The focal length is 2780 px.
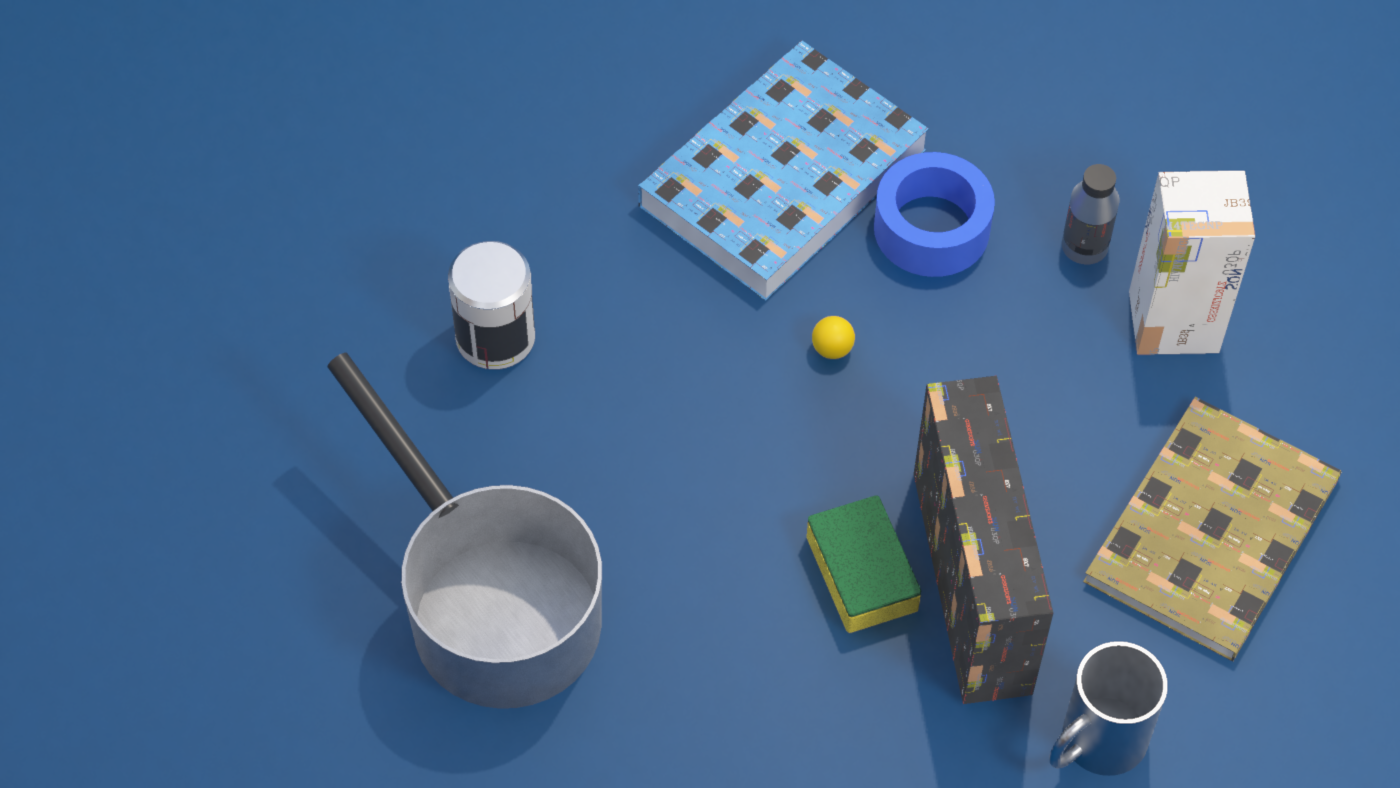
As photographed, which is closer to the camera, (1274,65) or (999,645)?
(999,645)

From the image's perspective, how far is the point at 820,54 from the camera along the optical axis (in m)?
2.734

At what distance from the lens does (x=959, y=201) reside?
2675 mm

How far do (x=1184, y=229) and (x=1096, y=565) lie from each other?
305 mm

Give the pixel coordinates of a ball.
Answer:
(833, 337)

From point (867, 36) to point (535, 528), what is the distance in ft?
2.173

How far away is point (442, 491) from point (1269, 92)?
0.944m

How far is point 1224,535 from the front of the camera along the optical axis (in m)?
2.475

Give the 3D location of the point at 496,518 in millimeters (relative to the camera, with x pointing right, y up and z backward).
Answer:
(-179, -109, -2447)

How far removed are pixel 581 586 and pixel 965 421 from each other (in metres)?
0.372

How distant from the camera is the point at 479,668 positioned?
2332 millimetres

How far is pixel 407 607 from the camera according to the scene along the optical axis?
2.352 meters

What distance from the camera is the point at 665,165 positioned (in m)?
2.662

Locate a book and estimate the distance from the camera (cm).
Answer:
(781, 169), 266.0 cm

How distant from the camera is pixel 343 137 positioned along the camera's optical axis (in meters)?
2.720

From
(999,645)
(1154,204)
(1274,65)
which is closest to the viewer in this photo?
(999,645)

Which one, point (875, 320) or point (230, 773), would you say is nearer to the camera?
point (230, 773)

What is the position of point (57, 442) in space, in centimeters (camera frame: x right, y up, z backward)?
(-58.6, -4.4, -253.7)

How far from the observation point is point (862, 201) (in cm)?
267.0
